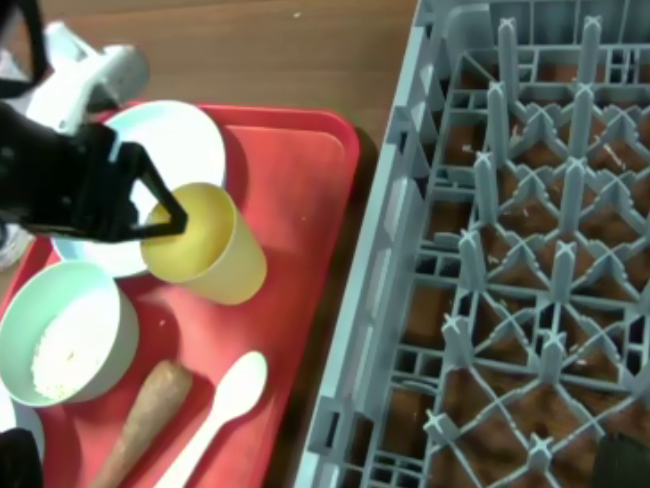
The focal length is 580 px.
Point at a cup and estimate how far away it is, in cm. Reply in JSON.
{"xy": [208, 260], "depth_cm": 41.4}
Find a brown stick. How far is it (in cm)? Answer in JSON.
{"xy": [165, 390], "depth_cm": 42.0}
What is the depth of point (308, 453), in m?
0.301
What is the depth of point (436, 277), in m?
0.409
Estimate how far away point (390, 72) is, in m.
0.520
